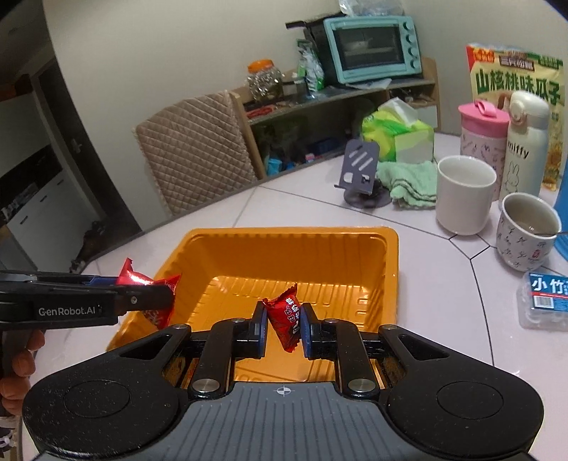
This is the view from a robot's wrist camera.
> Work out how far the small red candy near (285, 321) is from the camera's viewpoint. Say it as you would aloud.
thirteen centimetres
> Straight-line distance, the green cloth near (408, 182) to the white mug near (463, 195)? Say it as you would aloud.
eleven centimetres
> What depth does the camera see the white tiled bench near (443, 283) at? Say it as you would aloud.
twenty-seven centimetres
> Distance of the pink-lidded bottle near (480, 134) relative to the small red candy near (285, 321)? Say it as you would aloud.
thirty-eight centimetres
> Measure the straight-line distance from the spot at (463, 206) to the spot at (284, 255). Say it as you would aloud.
twenty-three centimetres
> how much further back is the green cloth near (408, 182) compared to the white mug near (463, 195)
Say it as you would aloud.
ten centimetres
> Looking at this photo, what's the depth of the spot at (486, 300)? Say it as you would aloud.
twenty-three centimetres
